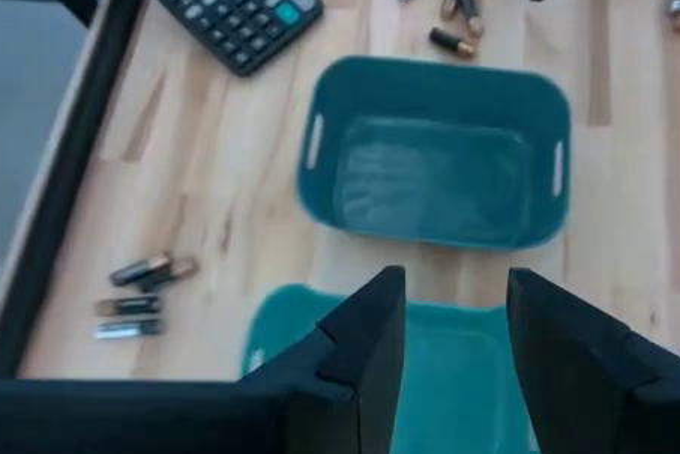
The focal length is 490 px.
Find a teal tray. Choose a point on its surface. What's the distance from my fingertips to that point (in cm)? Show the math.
Where the fingertips would meet: at (459, 294), depth: about 11.0 cm
Teal tray: at (434, 154), depth: about 45.2 cm
Ahead = object depth - fingertip depth = 45.2 - 11.0 = 34.2 cm
Right of the fingertips: about 0.9 cm
Down from the fingertips: about -7.0 cm
Distance = sqrt(ahead^2 + right^2 + down^2) = sqrt(34.2^2 + 0.9^2 + (-7.0)^2) = 34.9 cm
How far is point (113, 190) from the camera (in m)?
0.447
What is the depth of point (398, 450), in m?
0.379
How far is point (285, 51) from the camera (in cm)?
49.0
